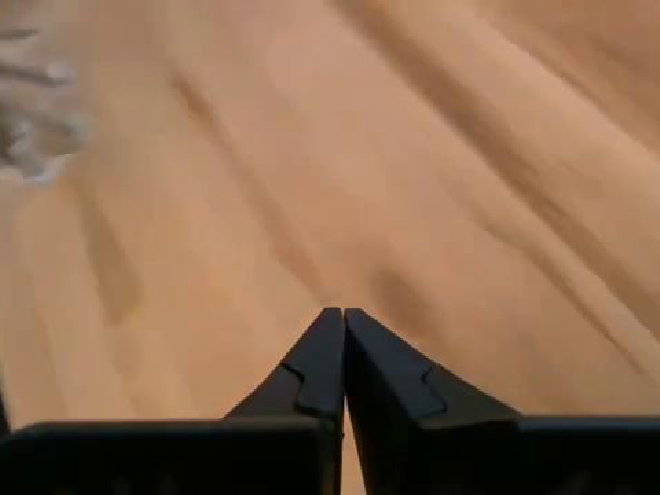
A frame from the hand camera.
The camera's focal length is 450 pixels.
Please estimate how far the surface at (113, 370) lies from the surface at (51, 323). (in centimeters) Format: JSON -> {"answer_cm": 6.5}
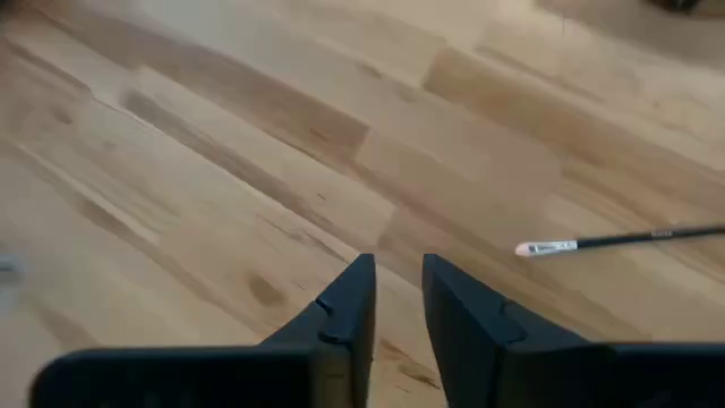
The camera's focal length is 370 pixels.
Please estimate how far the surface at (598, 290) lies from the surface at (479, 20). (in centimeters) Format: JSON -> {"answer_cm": 21.5}
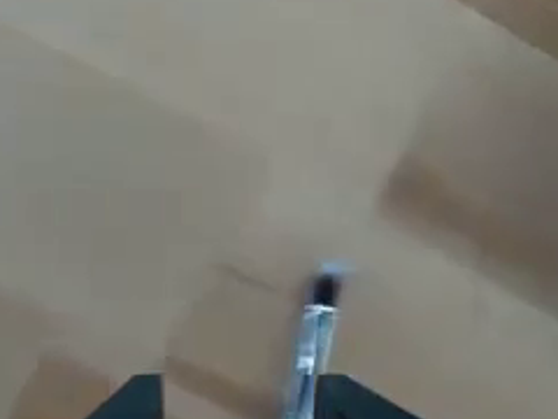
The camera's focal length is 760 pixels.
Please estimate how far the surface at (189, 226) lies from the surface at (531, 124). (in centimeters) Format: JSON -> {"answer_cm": 7.2}
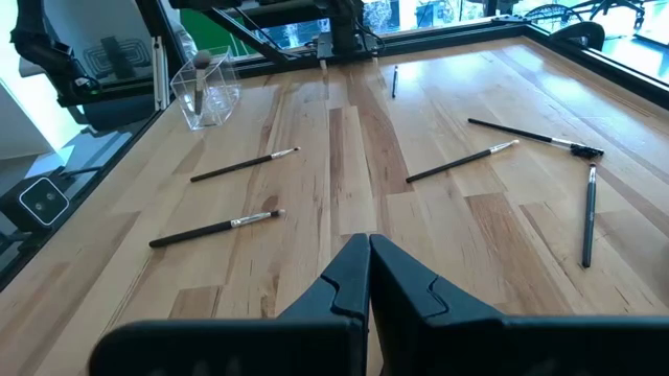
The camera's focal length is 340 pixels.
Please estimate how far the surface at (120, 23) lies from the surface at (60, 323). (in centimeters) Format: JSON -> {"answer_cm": 198.1}
